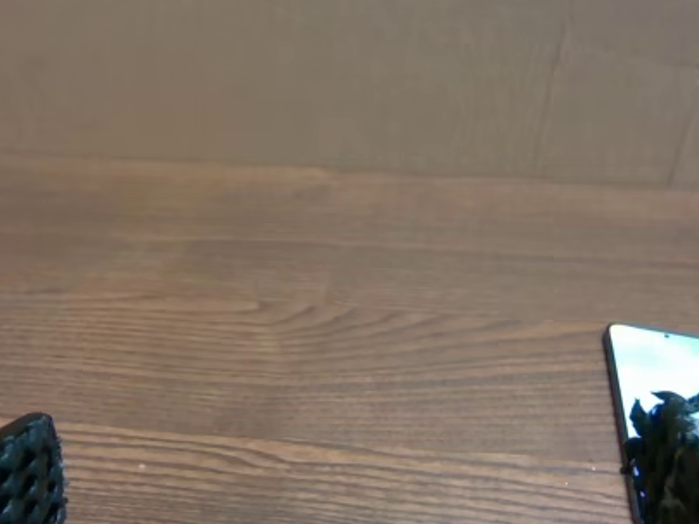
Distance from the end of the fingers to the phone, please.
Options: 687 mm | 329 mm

329 mm

